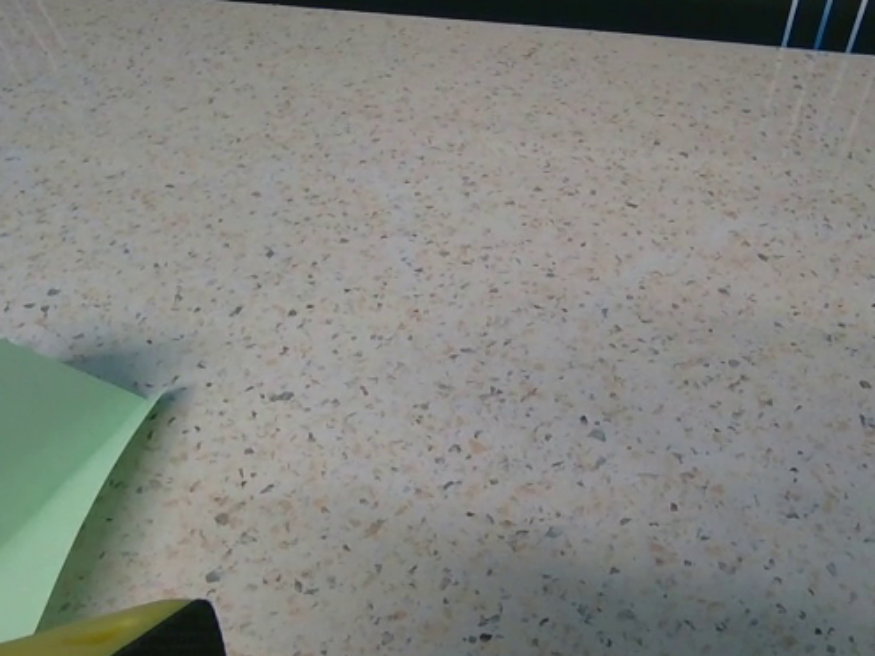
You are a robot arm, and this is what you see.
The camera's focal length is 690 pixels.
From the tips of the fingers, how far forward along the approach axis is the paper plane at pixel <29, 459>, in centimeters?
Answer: 9.9
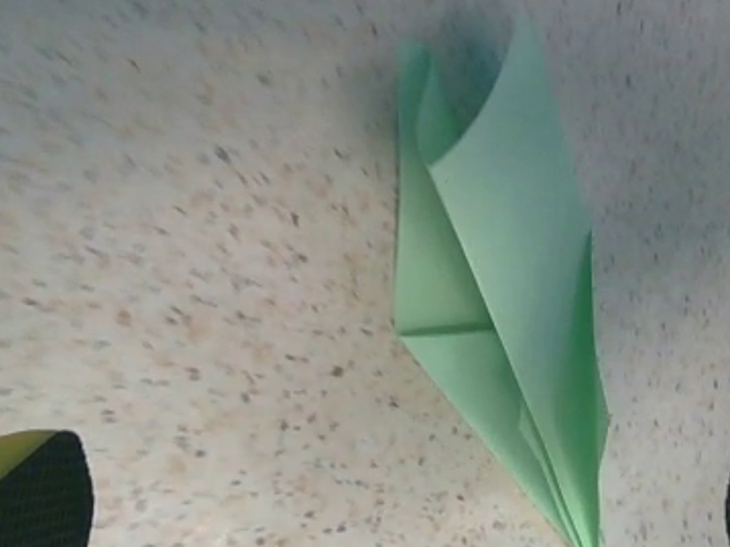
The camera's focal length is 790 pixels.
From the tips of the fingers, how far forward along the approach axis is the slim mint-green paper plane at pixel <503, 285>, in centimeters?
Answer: 14.1
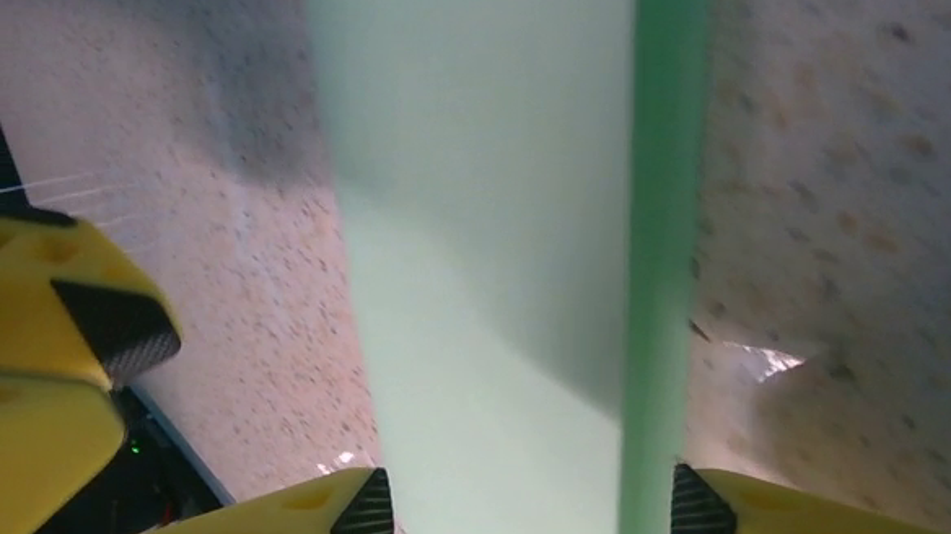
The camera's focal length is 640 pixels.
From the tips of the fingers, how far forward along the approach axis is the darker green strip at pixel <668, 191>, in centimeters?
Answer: 2.1
